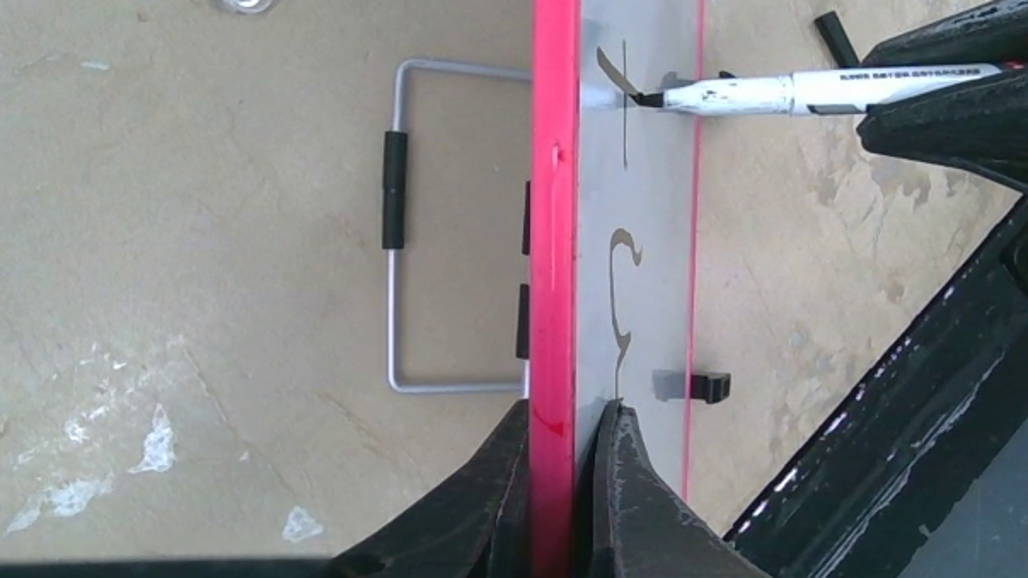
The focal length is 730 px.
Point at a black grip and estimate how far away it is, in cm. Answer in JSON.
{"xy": [394, 138], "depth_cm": 32.9}
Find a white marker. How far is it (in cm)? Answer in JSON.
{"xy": [825, 91], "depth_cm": 16.1}
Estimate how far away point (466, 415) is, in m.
0.358
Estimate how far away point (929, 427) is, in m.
0.460
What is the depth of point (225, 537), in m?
0.324
